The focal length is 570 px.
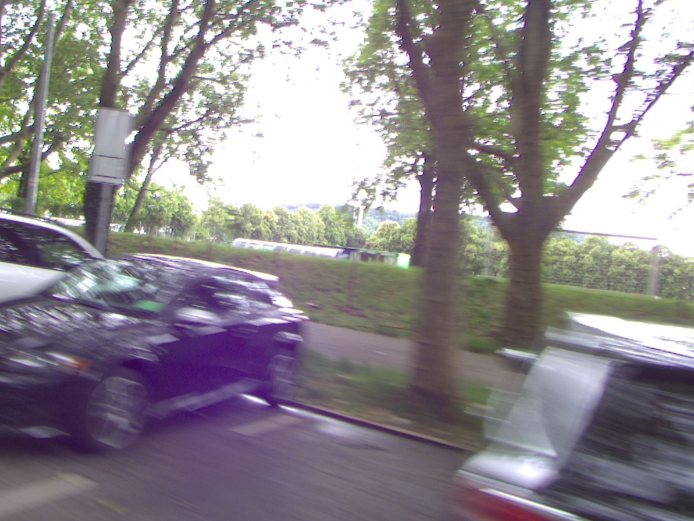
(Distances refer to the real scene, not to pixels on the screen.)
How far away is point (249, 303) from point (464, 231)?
2.59 m

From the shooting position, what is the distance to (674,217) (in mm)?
25850

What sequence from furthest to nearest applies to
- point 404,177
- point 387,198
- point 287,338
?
point 387,198 → point 404,177 → point 287,338

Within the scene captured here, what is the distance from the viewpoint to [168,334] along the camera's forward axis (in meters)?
4.48

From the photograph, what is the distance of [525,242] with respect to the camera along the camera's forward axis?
1303 cm

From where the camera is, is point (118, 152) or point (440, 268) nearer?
point (440, 268)

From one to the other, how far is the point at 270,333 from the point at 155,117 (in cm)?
1485

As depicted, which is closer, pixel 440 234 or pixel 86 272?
pixel 86 272

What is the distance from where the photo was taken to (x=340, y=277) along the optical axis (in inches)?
785

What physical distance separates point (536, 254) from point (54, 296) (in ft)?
35.2

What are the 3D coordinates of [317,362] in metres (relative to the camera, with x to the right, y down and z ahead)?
(-0.43, 1.43, 8.32)

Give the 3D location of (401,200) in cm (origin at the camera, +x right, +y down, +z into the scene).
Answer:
(318, -345, 3506)

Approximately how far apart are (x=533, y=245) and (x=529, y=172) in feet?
5.03

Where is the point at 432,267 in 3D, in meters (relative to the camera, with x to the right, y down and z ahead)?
(0.96, 0.08, 6.75)

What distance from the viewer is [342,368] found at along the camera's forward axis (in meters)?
8.40

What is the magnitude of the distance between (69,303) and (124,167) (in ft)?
18.1

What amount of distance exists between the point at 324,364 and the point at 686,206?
2373 cm

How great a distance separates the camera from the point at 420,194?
96.4 feet

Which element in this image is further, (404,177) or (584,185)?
(404,177)

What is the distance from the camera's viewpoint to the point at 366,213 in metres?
36.0

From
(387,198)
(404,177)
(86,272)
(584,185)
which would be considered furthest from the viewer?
(387,198)

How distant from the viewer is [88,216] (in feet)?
61.1

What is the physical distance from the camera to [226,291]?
23.8 feet
